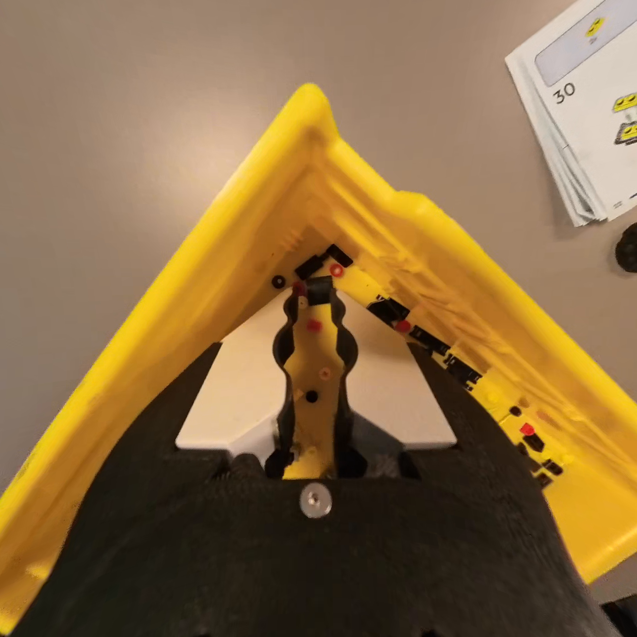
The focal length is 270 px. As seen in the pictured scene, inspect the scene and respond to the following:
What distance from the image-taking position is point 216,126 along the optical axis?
144 millimetres

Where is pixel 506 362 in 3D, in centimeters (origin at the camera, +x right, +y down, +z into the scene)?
(8.0, 1.9, 11.4)

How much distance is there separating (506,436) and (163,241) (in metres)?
0.182

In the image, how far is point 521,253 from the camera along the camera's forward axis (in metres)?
0.167

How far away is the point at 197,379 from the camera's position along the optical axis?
0.080 m

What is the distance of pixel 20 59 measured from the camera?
0.436 feet

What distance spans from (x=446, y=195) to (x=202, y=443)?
0.172 meters

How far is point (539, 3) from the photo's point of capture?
0.134 m

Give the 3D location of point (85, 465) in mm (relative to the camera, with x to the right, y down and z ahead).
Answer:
(-84, 53, 97)

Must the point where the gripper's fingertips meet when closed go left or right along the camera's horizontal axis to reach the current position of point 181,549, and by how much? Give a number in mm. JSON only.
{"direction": "left", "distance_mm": 23}

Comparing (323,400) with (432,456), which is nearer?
(432,456)

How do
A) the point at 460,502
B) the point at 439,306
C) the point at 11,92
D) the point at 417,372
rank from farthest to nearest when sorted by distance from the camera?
the point at 11,92, the point at 439,306, the point at 417,372, the point at 460,502

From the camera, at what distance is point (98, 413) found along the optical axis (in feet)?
0.253

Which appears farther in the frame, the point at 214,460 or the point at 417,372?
the point at 417,372

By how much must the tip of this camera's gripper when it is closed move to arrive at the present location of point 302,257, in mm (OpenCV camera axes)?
(-10, -22, 9)

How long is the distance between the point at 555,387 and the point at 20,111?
0.278m

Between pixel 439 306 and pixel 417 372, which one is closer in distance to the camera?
pixel 417 372

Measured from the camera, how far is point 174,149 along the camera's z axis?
0.146 m

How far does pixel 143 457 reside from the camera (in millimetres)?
60

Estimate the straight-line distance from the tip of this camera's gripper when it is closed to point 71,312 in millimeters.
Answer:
154

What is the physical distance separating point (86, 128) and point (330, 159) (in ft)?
0.518

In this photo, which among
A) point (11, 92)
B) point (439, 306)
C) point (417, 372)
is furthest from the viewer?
point (11, 92)

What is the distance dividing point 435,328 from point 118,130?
8.28 inches

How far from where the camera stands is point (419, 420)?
6.9cm

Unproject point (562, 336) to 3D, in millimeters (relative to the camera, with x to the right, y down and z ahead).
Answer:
(66, 5, 72)

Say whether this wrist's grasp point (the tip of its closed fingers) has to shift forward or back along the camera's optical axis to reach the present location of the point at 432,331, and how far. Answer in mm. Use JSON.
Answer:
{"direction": "forward", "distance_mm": 22}

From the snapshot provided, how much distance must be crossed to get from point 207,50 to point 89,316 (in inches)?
6.42
